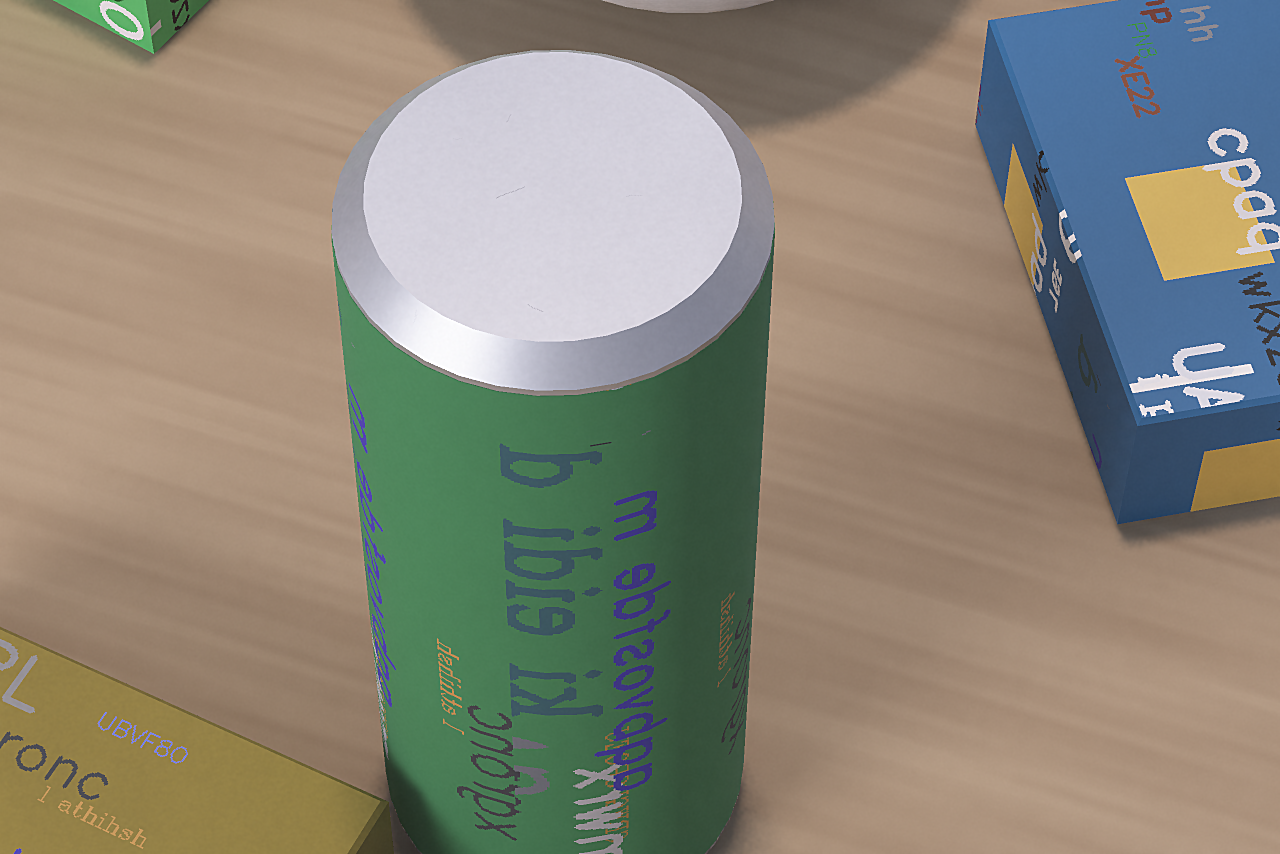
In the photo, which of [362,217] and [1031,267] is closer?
[362,217]

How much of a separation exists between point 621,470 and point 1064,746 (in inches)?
5.29

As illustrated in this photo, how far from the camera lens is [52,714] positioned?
1.619ft

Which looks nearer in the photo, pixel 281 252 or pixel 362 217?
pixel 362 217

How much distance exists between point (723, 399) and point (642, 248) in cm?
2.2

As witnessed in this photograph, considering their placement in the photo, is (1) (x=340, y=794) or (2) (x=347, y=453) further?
(2) (x=347, y=453)

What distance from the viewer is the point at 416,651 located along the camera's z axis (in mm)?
459

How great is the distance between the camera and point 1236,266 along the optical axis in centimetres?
54.4

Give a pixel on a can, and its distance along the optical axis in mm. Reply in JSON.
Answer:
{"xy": [558, 449], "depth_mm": 410}

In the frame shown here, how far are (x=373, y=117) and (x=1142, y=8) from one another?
0.132 meters

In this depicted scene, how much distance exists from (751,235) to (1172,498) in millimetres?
154

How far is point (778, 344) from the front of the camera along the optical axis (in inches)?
22.41

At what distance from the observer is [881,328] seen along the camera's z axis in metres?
0.571

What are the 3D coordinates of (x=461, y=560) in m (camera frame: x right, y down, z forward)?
(-0.022, 0.017, 0.433)

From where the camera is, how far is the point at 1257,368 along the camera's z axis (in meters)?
0.532

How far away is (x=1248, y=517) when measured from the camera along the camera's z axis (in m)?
0.549

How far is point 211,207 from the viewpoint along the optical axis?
586 millimetres

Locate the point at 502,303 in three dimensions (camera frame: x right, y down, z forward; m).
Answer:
(-0.016, -0.014, 0.403)
